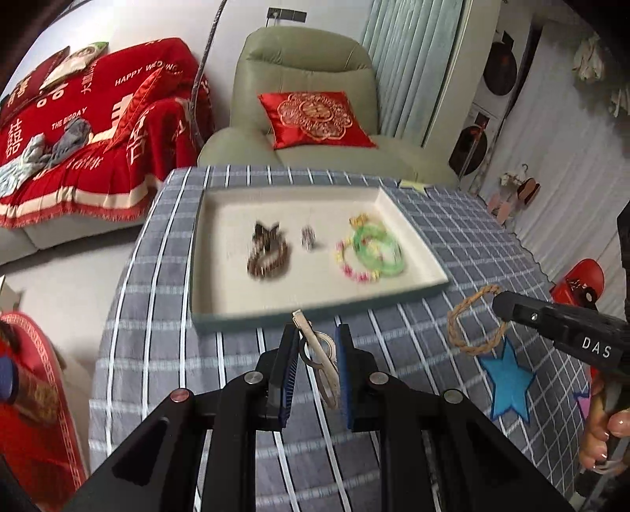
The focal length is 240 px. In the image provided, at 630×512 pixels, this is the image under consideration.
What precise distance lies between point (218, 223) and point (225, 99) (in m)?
1.39

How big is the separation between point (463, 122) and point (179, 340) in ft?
5.29

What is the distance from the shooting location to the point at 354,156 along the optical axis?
78.2 cm

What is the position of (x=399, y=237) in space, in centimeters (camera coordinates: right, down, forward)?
(12.4, -4.8, 35.5)

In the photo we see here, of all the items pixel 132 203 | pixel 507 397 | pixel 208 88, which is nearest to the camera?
pixel 507 397

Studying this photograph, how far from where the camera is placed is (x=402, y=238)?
35.0 cm

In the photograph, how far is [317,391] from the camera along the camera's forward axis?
19.1 centimetres

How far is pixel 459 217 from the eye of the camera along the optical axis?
462 millimetres

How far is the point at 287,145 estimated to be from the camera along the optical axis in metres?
0.79

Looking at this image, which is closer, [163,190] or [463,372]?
[463,372]

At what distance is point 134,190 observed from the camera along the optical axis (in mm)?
630

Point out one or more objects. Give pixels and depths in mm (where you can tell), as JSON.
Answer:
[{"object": "beige hair clip", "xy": [320, 360]}, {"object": "pink bead bracelet", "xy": [354, 270]}, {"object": "green bangle", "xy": [378, 250]}, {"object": "jewelry tray", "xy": [315, 313], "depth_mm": 222}, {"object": "red cushion", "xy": [315, 114], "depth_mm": 821}, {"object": "red blanket", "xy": [98, 157]}]

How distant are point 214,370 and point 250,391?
0.14 metres

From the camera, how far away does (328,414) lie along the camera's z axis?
178mm

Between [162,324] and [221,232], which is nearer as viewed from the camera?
[162,324]

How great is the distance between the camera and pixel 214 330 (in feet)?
0.66

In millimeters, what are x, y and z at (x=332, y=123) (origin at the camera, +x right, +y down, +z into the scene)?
(56, -572, 832)

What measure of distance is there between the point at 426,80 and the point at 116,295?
4.529ft
